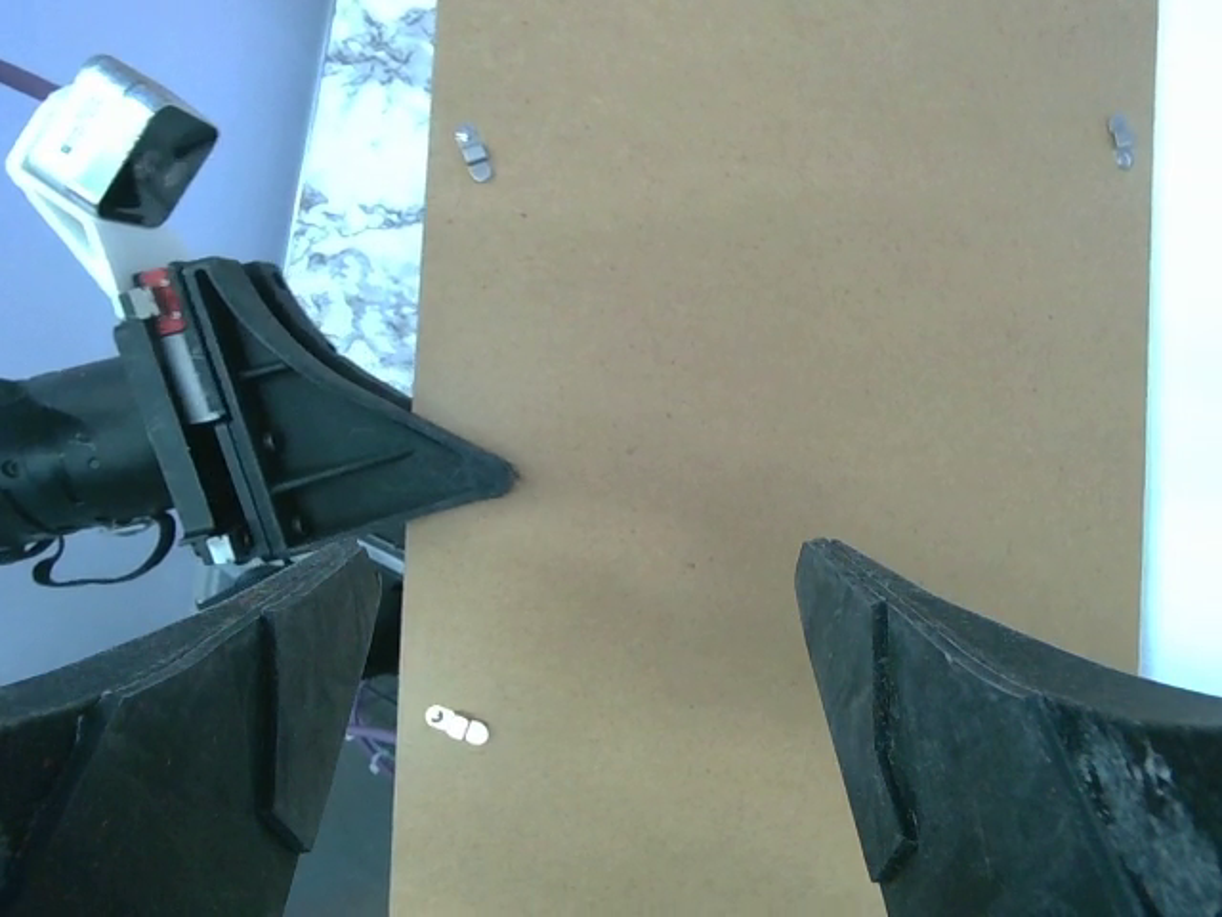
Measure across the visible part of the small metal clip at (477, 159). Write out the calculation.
True span ≈ 2.2 cm
Edge pixels: (463, 125), (485, 179)
Span in pixels = √((485 − 463)² + (179 − 125)²) = 58 px
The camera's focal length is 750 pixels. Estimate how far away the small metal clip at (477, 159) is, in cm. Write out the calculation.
Depth = focal length × true span / span in pixels = 750 × 2.2 / 58 = 28.4 cm
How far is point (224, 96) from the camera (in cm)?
63.4
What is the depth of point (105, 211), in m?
0.23
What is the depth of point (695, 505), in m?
0.29
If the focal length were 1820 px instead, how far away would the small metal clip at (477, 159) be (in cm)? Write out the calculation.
Depth = focal length × true span / span in pixels = 1820 × 2.2 / 58 = 69.0 cm
